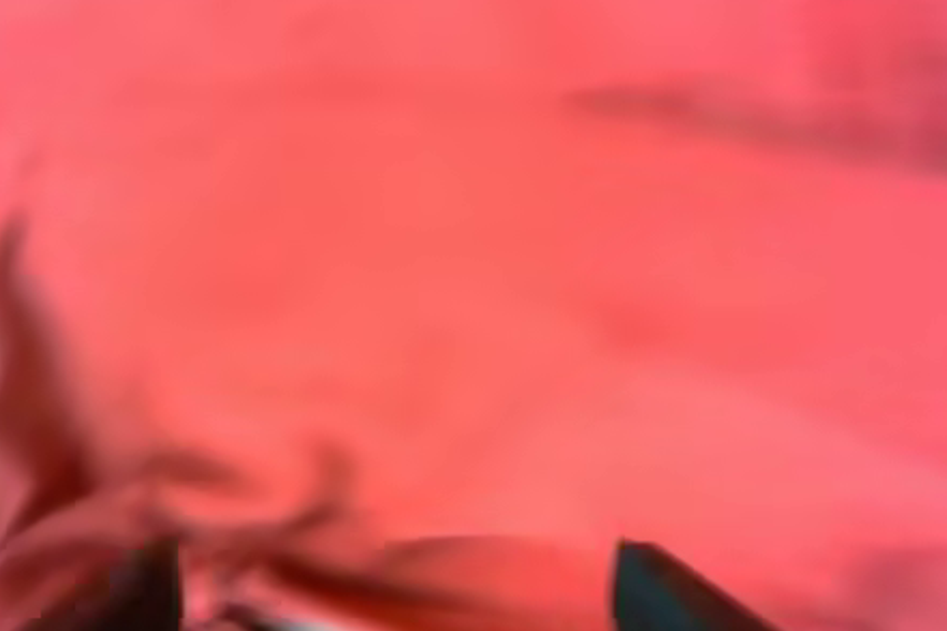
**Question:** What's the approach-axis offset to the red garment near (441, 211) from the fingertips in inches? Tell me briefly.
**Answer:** About 3.3 in.

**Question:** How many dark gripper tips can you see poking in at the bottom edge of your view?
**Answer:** Two dark tips are visible at the bottom edge.

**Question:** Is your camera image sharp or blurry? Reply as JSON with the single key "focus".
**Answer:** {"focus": "blurry"}

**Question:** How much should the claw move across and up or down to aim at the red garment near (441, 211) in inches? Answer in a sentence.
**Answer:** The move is 0.2 in to the right and 1.0 in up.

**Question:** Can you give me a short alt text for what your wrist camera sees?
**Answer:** Close-up of creased reddish-pink fabric

